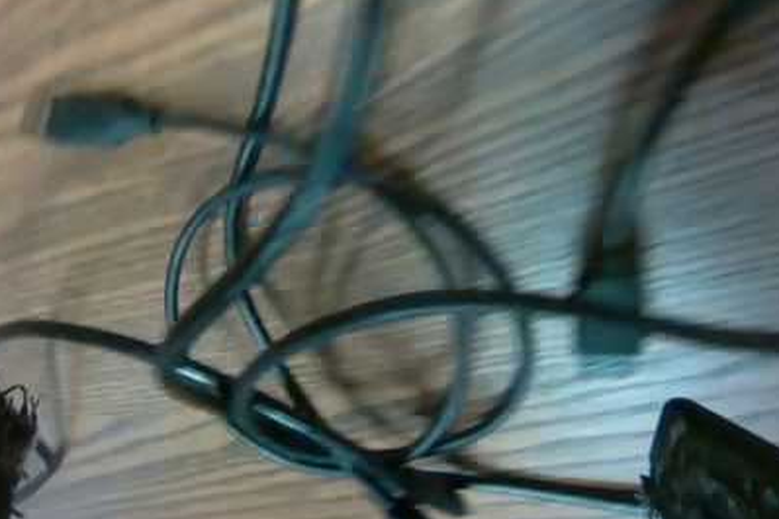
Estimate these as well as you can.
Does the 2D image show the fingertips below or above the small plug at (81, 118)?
In the 2D image, the fingertips are below the small plug at (81, 118).
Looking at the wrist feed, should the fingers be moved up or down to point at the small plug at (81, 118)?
To face the small plug at (81, 118) head-on, the arm should shift in its camera frame up.
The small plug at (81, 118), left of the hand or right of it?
To center on the small plug at (81, 118), the arm must translate left.
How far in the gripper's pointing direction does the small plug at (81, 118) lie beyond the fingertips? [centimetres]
The gripper's remaining advance to be level with the small plug at (81, 118) is 11.3 centimetres.
